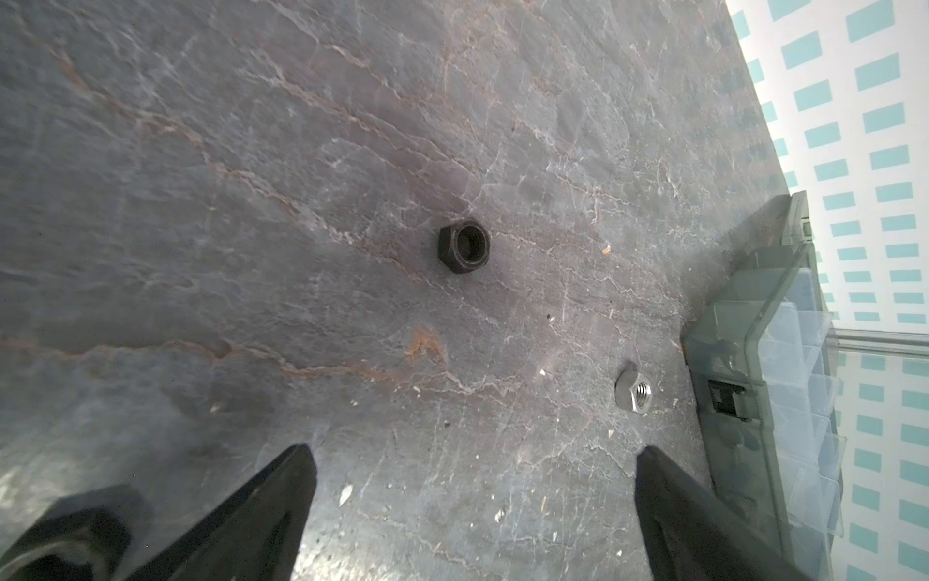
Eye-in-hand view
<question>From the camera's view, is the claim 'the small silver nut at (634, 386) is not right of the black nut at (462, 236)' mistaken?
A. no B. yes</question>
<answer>B. yes</answer>
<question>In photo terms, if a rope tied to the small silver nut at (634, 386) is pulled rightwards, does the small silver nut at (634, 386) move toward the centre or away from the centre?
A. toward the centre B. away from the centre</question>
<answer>B. away from the centre</answer>
